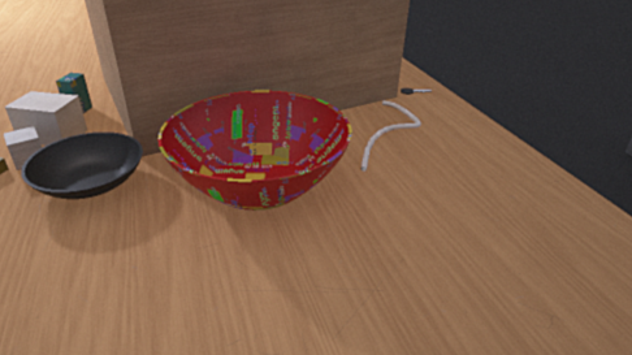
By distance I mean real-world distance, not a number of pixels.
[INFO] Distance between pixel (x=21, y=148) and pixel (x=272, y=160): 11.2 inches
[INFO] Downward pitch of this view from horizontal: 33 degrees
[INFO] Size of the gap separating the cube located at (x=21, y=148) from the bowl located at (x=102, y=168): 0.7 inches
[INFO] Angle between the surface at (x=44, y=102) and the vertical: 90 degrees
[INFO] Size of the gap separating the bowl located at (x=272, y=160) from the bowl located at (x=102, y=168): 1.5 inches
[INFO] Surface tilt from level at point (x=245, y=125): 53 degrees
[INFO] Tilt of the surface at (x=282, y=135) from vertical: 40 degrees
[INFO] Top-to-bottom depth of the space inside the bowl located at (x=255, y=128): 2.4 inches
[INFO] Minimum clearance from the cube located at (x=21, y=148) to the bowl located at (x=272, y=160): 6.4 inches
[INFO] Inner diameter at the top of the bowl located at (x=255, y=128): 7.4 inches
